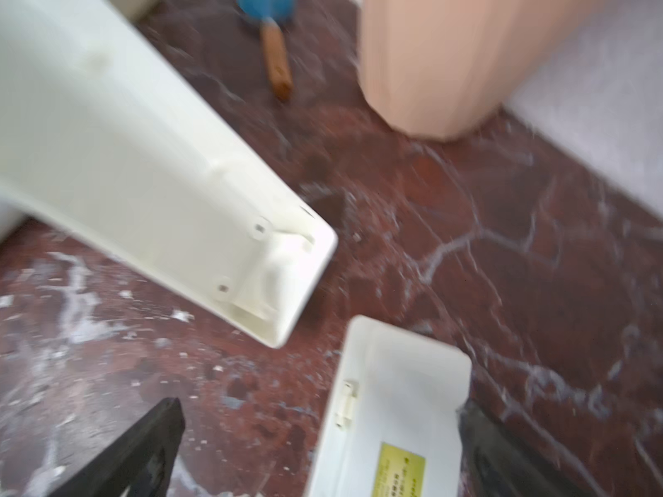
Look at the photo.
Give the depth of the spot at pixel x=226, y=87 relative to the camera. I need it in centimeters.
Its depth is about 31 cm.
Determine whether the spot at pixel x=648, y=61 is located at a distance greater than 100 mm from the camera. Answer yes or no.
Yes
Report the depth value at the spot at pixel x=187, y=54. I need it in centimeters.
Around 32 cm.
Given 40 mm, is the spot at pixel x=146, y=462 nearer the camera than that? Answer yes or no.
No
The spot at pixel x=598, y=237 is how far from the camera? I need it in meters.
Roughly 0.29 m.
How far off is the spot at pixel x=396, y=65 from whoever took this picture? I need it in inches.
10 in, roughly.
